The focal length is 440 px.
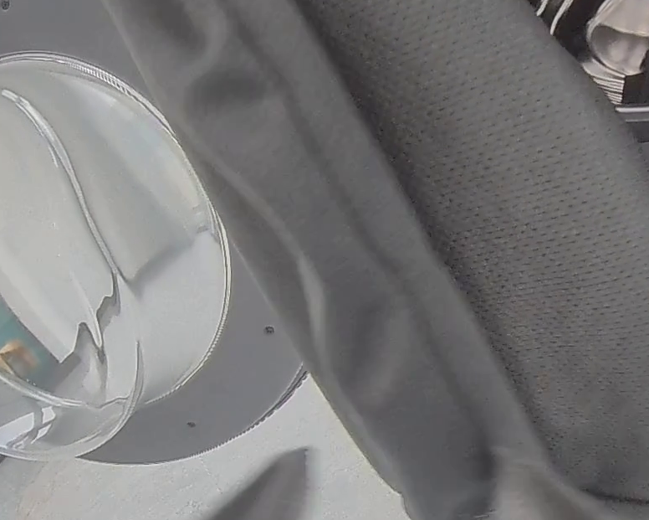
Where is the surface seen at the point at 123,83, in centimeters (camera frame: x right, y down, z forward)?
(-13.8, -11.5, 26.9)

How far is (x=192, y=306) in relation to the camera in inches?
12.66

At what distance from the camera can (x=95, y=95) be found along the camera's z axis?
0.271 meters

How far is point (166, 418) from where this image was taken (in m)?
0.372

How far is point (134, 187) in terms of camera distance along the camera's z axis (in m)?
0.286

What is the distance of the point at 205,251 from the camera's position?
1.015ft

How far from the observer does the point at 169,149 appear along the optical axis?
0.282 m

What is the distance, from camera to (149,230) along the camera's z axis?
29.3 centimetres

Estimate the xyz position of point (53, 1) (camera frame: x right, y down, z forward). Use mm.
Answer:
(-190, -168, 244)

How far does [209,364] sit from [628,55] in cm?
52.2

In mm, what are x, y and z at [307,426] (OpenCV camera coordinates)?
(-33, 280, 716)

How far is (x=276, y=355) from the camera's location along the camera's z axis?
35.4 centimetres

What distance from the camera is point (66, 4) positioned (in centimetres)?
24.5
